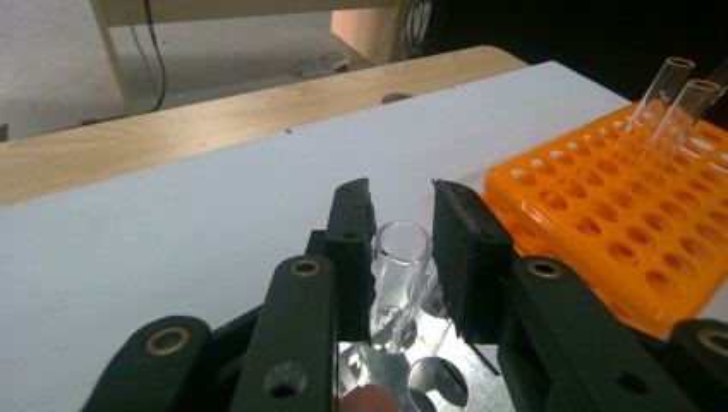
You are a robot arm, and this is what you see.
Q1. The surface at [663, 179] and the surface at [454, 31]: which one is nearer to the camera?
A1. the surface at [663, 179]

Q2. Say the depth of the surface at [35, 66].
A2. 157.7 cm

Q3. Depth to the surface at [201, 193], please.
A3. 25.2 cm

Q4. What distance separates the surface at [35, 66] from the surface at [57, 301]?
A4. 197.4 cm

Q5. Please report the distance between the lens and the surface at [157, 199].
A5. 24.3 cm

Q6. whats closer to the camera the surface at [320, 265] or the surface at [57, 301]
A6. the surface at [320, 265]

